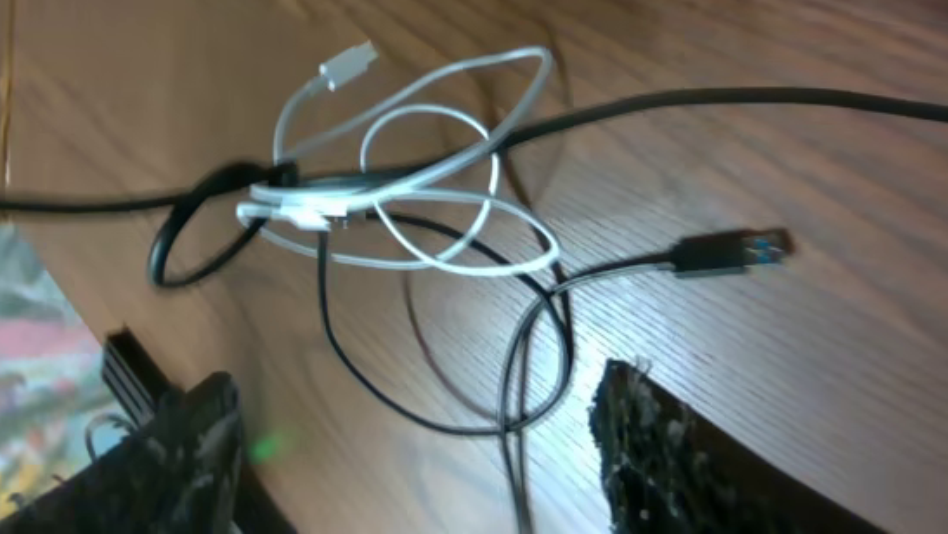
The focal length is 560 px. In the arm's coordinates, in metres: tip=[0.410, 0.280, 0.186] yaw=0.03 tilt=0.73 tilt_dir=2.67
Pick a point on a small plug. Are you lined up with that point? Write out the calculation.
Small plug: pixel (721, 253)
Spot straight below the gripper: (671, 267)
Error right in the image ~ 0.019 m
Error up in the image ~ 0.007 m
Image right, in the arm's axes = (cos(yaw), sin(yaw)) = (cos(0.03), sin(0.03)) = (1.000, 0.030)
Image up, in the arm's axes = (-sin(yaw), cos(yaw)) = (-0.030, 1.000)
Move = error right * image right + error up * image up = 0.019 * (1.000, 0.030) + 0.007 * (-0.030, 1.000) = (0.019, 0.008) m
Goal = tip + move = (0.410, 0.280) + (0.019, 0.008) = (0.429, 0.288) m
Length of the move = sqrt(0.019**2 + 0.008**2) = 0.021 m
Lined up (within 0.02 m)? 0.021 >= 0.02, so no
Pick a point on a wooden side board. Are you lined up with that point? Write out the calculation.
Wooden side board: pixel (189, 6)
Spot straight below the gripper: (671, 267)
Error right in the image ~ -0.361 m
Error up in the image ~ 0.166 m
Image right, in the arm's axes = (cos(yaw), sin(yaw)) = (cos(0.03), sin(0.03)) = (1.000, 0.030)
Image up, in the arm's axes = (-sin(yaw), cos(yaw)) = (-0.030, 1.000)
Move = error right * image right + error up * image up = -0.361 * (1.000, 0.030) + 0.166 * (-0.030, 1.000) = (-0.366, 0.155) m
Goal = tip + move = (0.410, 0.280) + (-0.366, 0.155) = (0.044, 0.435) m
Length of the move = sqrt((-0.366)**2 + 0.155**2) = 0.397 m
Lined up (within 0.02 m)? 0.397 >= 0.02, so no
